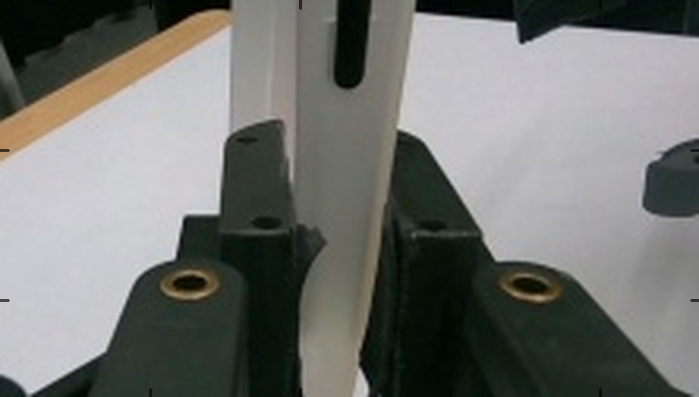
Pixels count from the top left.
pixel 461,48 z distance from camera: 53.7 cm.
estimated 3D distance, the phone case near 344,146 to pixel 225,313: 2.3 cm.
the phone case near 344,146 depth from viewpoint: 7.9 cm.
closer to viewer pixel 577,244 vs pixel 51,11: Pixel 577,244.
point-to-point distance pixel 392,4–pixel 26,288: 33.2 cm.
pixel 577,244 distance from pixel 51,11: 234.0 cm.
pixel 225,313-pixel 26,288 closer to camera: Pixel 225,313.
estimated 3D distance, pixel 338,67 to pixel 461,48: 48.2 cm.
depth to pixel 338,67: 7.3 cm.
